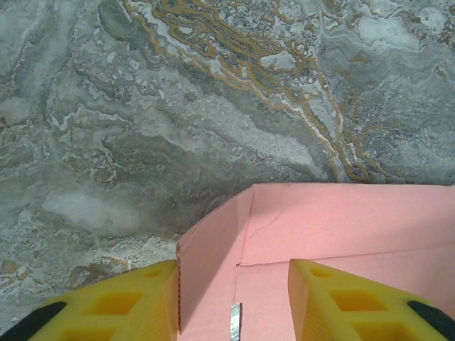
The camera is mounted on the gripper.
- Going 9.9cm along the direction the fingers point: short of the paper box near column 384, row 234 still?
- no
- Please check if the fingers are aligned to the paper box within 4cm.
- no
